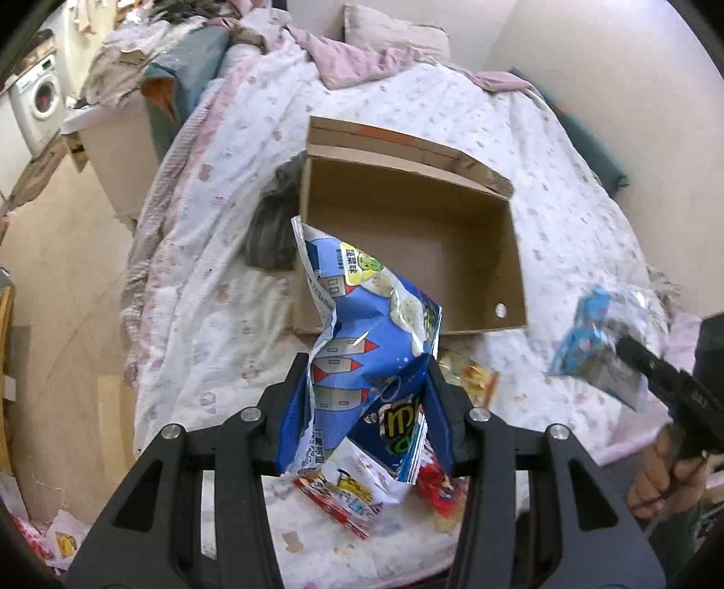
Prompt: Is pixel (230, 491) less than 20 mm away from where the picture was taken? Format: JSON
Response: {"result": false}

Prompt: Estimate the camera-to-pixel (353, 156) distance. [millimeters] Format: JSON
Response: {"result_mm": 315}

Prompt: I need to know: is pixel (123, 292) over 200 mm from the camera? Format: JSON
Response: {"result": true}

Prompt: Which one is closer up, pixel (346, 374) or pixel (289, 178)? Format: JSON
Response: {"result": "pixel (346, 374)"}

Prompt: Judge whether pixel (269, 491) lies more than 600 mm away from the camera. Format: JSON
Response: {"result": false}

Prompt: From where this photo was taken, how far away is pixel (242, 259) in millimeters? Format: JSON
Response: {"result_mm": 343}

